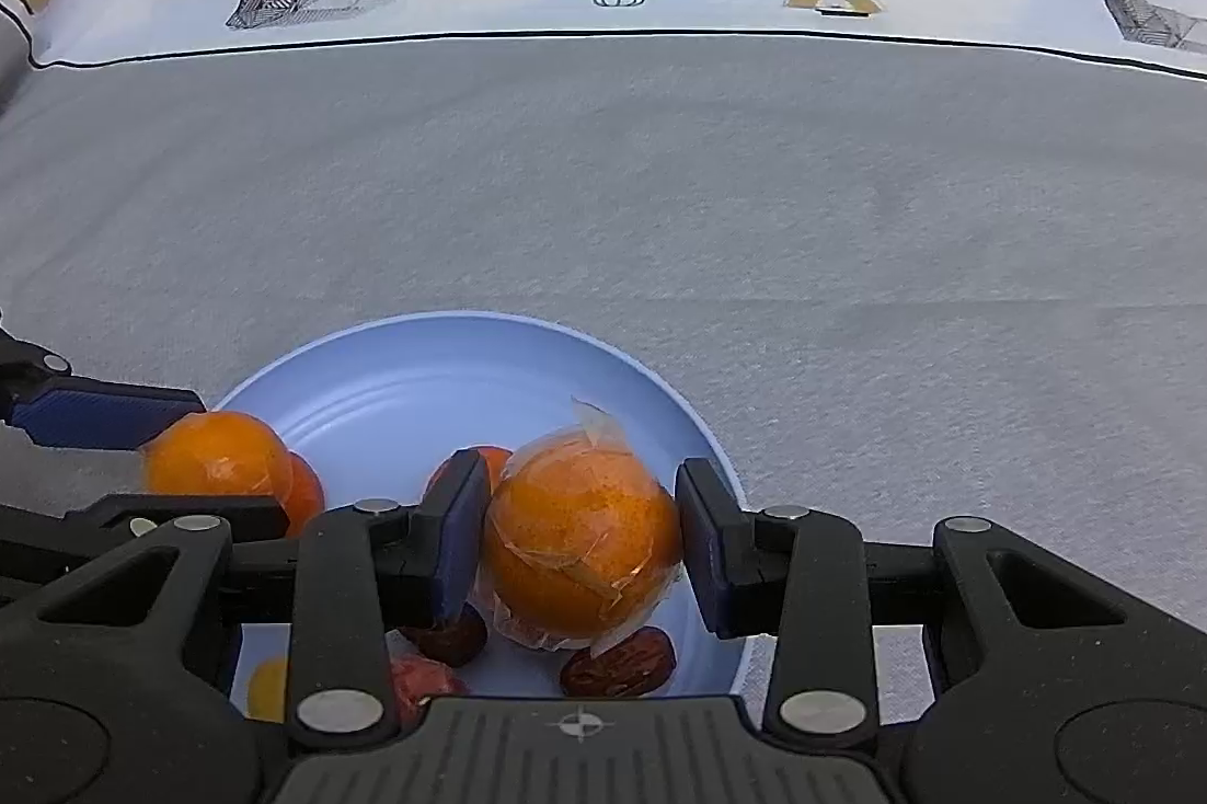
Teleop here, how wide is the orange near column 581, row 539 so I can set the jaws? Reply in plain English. Probably around 3.1 cm.
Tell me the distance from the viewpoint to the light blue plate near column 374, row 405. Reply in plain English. Close to 28.9 cm.
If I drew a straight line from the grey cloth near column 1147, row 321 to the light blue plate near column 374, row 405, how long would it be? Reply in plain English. About 32.1 cm.
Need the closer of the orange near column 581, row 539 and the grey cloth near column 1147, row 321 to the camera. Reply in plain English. The orange, I think.
